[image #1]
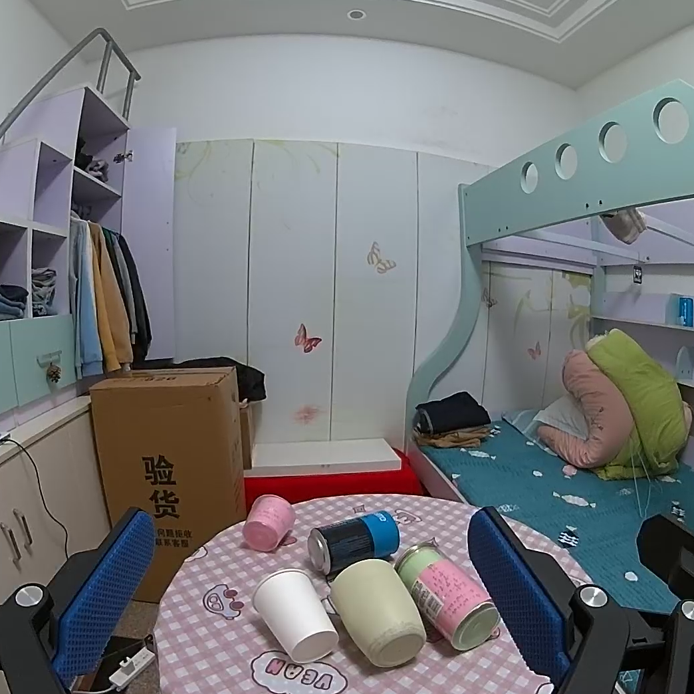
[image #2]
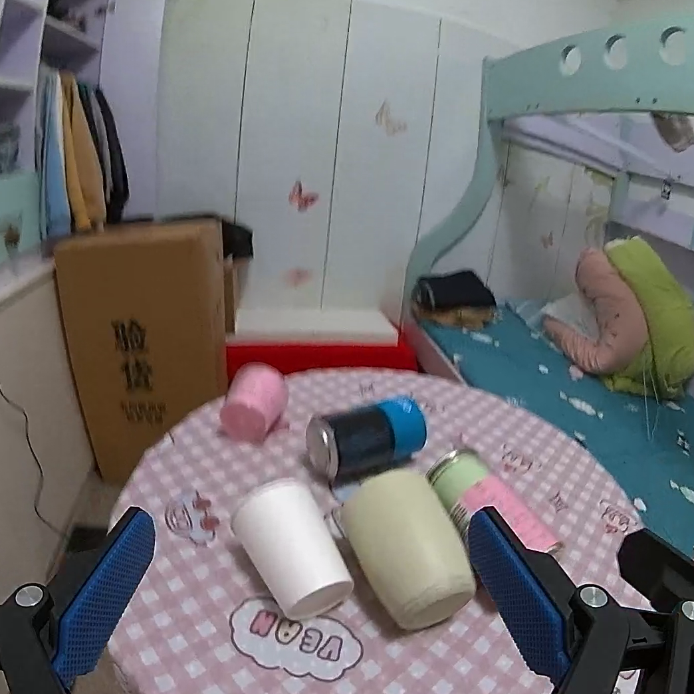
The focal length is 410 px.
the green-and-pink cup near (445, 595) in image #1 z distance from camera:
37.4 centimeters.
